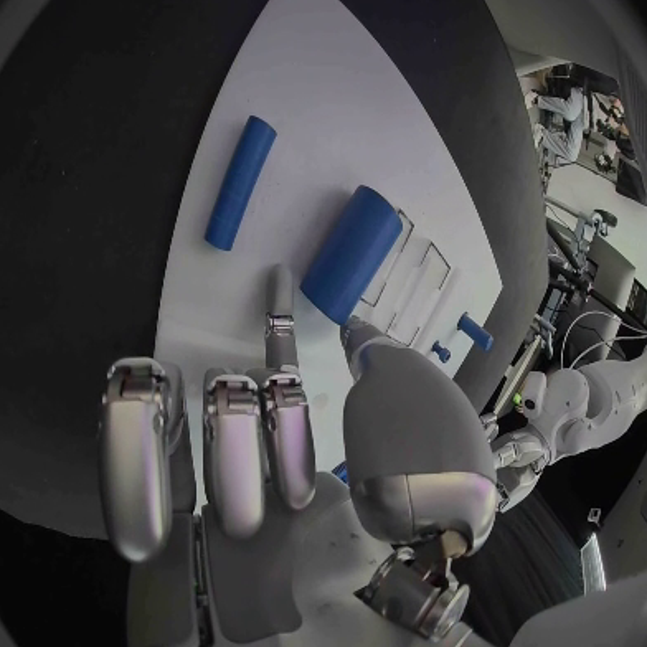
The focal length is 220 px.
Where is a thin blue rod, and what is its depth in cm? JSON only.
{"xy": [240, 182], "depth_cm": 8.4}
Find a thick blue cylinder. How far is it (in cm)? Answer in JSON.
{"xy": [350, 251], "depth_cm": 11.2}
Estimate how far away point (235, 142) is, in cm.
8.6
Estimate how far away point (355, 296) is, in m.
0.120
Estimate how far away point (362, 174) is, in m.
0.118
